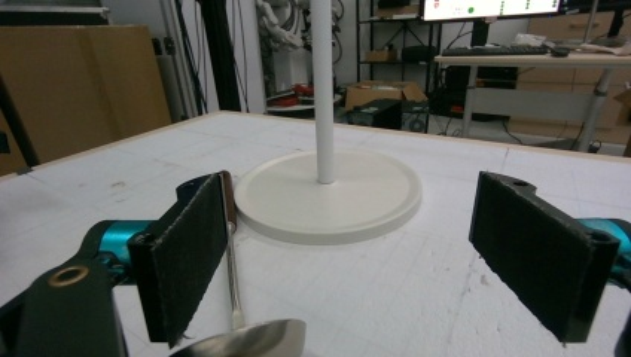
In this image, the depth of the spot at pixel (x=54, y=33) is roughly 1.66 metres.
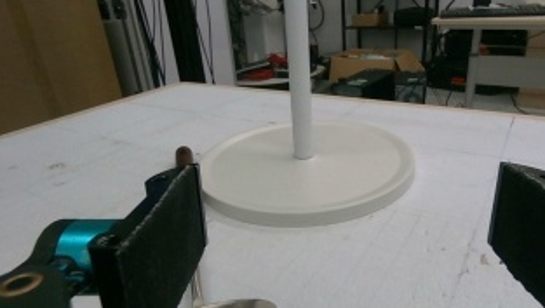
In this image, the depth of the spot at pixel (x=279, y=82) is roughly 3.11 metres.
